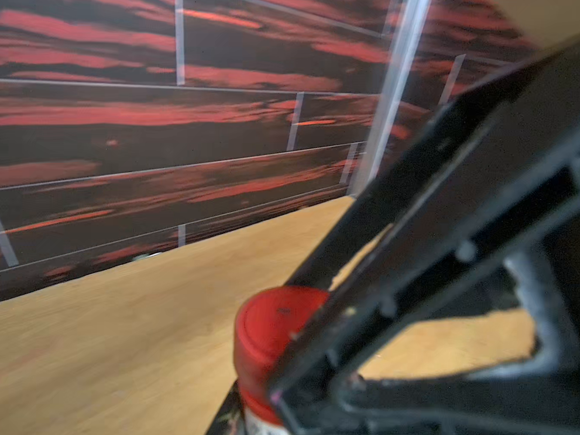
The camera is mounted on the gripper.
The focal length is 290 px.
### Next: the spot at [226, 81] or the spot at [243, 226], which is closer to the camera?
The spot at [226, 81], it seems.

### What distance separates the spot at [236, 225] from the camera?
601 mm or so.

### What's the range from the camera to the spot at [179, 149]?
The camera is 441 mm from the spot at [179, 149].

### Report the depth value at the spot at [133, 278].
Approximately 443 mm.

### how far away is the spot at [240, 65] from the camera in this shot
The spot at [240, 65] sits about 438 mm away.

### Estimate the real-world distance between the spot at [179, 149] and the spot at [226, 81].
About 119 mm apart.

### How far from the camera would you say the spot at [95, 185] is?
It's about 390 mm away.

